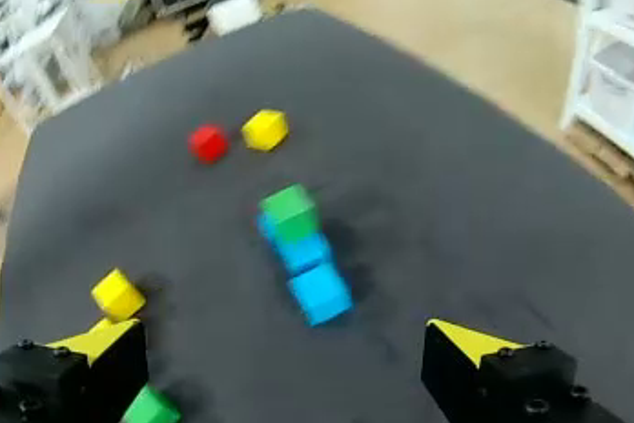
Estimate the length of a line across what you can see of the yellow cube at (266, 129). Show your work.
Physical span ≈ 5.5 cm
Endpoints: (250, 146), (282, 114)
Span in the image = √((282 − 250)² + (146 − 114)²) = 45 px
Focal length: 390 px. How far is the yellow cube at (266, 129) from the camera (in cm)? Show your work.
Distance = focal length × physical span ÷ span in the image = 390 × 5.5 ÷ 45 = 47.7 cm
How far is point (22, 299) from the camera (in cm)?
35.8
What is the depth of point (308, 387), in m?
0.256
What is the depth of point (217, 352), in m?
0.287
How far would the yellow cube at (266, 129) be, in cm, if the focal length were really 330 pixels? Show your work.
Distance = focal length × physical span ÷ span in the image = 330 × 5.5 ÷ 45 = 40.3 cm
